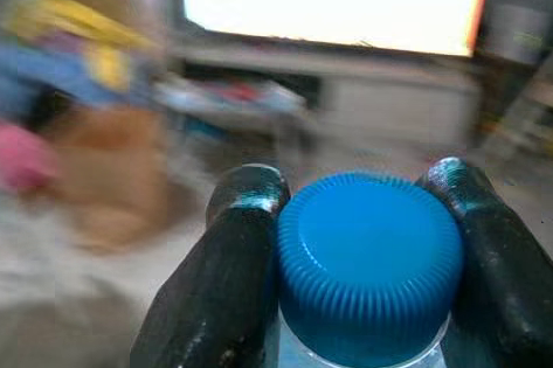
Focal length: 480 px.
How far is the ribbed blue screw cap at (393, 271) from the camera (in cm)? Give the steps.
Actual size ≈ 2.7 cm
Endpoints: (280, 271), (461, 271)
Apparent size = 461 − 280 = 181 px
Depth = focal length × actual size ÷ apparent size = 480 × 2.7 ÷ 181 = 7.2 cm
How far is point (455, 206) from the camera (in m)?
0.08
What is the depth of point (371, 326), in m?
0.07
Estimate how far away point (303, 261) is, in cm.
6.8
